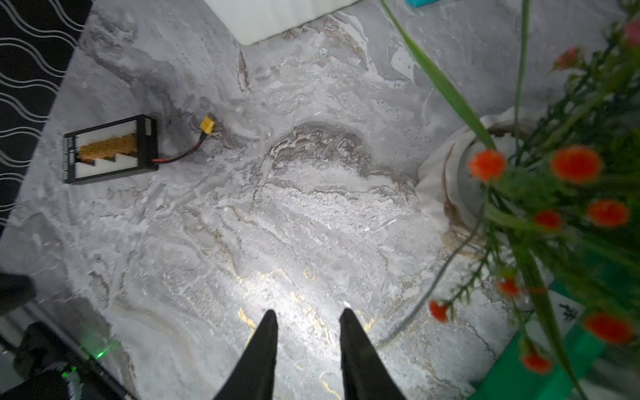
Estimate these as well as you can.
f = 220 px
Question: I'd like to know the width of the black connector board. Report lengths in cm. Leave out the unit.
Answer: 7.0

